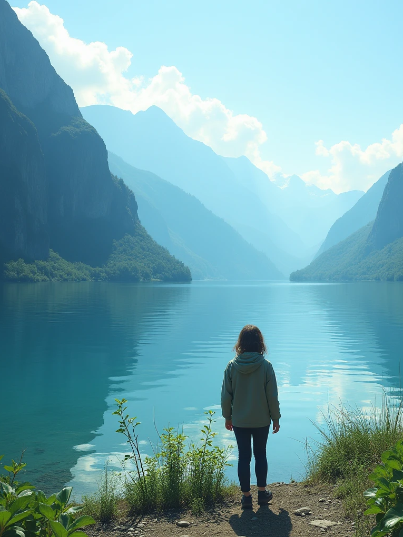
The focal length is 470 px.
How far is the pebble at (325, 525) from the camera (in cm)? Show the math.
Edges: (310, 523), (336, 524)
Real size ≈ 28.9 cm
Size in pixels = sqrt((336 - 310)^2 + (524 - 523)^2) = 26 px
Depth = focal length * real size / size in pixels = 470 * 28.9 / 26 = 522.4 cm
